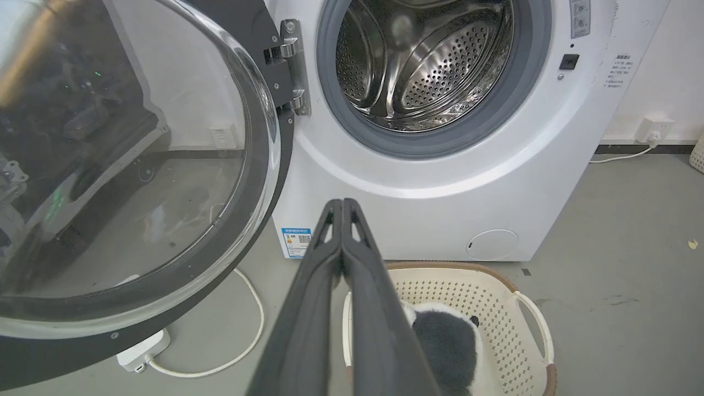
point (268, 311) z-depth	60.2 cm
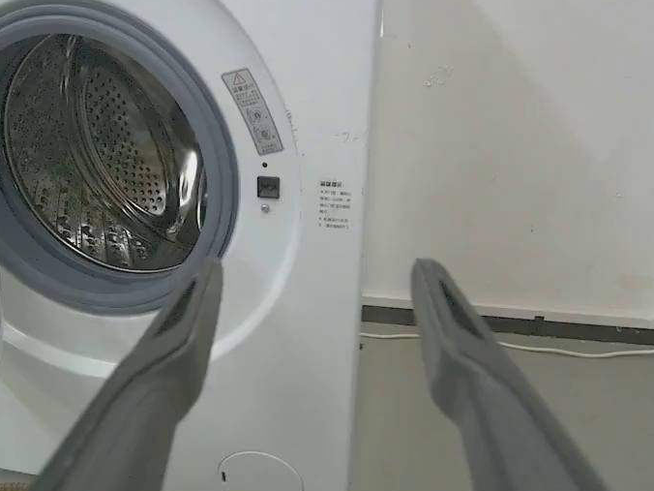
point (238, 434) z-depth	57.5 cm
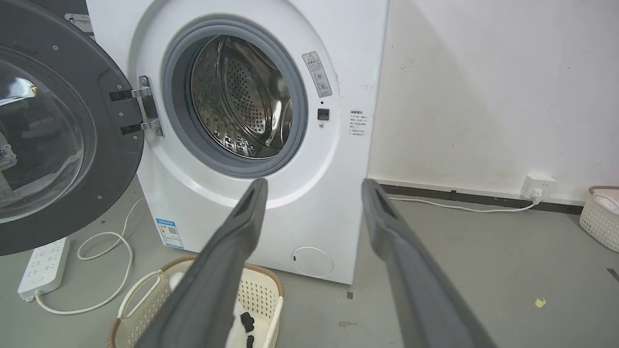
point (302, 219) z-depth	56.4 cm
